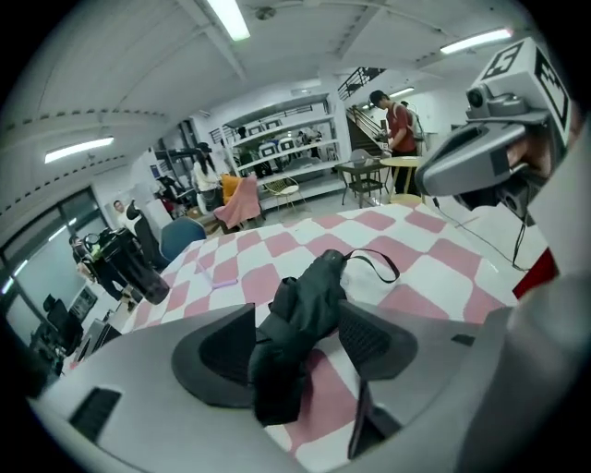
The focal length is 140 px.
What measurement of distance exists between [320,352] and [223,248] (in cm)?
35.8

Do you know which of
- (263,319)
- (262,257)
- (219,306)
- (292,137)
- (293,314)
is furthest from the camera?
(292,137)

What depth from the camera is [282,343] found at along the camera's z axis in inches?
4.06

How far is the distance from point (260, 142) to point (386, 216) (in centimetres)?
268.6

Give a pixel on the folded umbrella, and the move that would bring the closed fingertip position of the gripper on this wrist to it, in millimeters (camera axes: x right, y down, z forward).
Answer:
(318, 282), offset (15, -2, 38)

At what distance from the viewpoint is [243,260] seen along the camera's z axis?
0.30m

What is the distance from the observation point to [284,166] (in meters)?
2.88

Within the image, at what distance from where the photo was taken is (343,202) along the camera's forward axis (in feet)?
7.46

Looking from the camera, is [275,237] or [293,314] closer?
[293,314]

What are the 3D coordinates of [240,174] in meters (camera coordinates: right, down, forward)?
(-1.048, -1.133, 2.354)

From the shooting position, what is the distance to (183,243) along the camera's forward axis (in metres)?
1.01

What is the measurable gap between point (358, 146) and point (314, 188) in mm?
3396

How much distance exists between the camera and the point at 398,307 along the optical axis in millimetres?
135

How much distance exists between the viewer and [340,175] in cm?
284.7

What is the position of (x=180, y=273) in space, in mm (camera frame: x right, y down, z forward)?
(-330, 109, 320)

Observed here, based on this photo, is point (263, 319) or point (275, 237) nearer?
point (263, 319)

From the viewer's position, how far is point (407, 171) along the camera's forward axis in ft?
4.39

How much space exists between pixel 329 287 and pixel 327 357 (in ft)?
0.25
